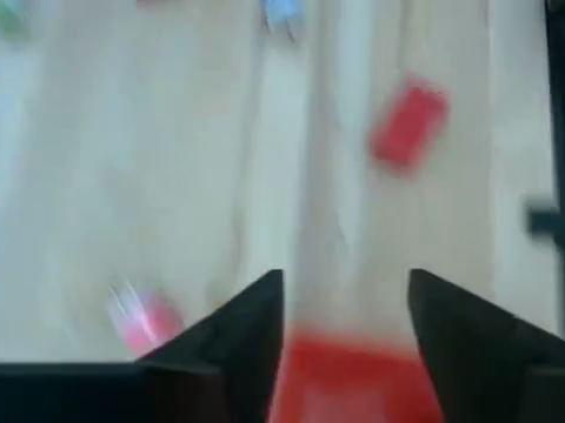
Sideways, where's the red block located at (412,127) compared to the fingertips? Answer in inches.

2.4 in right, roughly.

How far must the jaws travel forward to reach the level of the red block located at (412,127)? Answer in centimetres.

17.4 cm or so.

